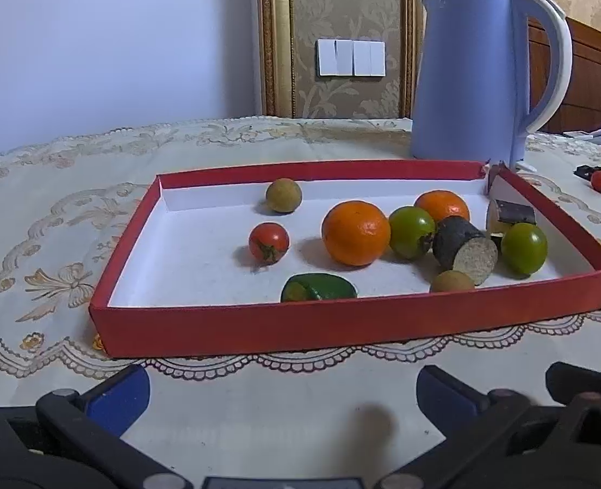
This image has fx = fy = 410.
Say how far the red tray at (349, 319) is from the green pepper at (318, 288). Reply in plain English.
Answer:
The distance is about 21 mm.
Tell me: the green pepper at (318, 288) or the surface at (471, 138), which is nearer the camera? Reply in plain English.
Answer:
The green pepper at (318, 288) is closer to the camera.
what is distance of the red tray at (349, 319) to the camera
Reply in plain English.
Answer:
Somewhere near 190 mm.
depth of the blue kettle at (485, 77)
Reply in plain English.
Answer:
392 mm.
depth of the surface at (264, 165) relative to the red tomato at (268, 242), how much more
Reply in plain English.
Answer:
It's 88 mm deeper.
From where this photo was taken, how far away is the surface at (55, 313)? Reply in plain English.
Answer:
It's 217 mm away.
how far away is the surface at (156, 144) from the camera in this shot
Reply in plain English.
Answer:
Estimated at 546 mm.
Which lies at the greater depth: the surface at (409, 367) or the surface at (353, 142)? Reply in plain English.
Answer:
The surface at (353, 142), I'd say.
